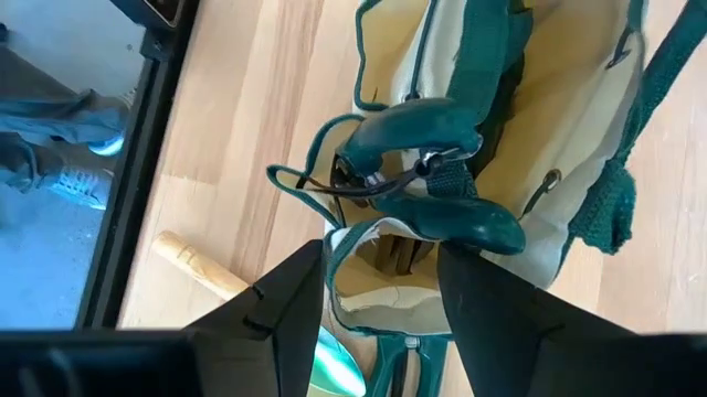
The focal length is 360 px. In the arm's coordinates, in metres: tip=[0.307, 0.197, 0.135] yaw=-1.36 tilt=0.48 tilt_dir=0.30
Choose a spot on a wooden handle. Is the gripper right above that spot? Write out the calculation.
Wooden handle: pixel (192, 263)
Where the gripper would land: (376, 246)
Error right in the image ≈ -0.121 m
Error up in the image ≈ -0.011 m
Image right, in the arm's axes = (cos(yaw), sin(yaw)) = (cos(-1.36), sin(-1.36)) = (0.209, -0.978)
Image up, in the arm's axes = (-sin(yaw), cos(yaw)) = (0.978, 0.209)
Move = error right × image right + error up × image up = -0.121 × (0.209, -0.978) + (-0.011) × (0.978, 0.209) = (-0.036, 0.116) m
Target = tip + move = (0.307, 0.197) + (-0.036, 0.116) = (0.271, 0.313) m
Length of the move = √((-0.036)² + 0.116²) = 0.121 m
Lined up (within 0.02 m)? 0.121 ≥ 0.02, so no
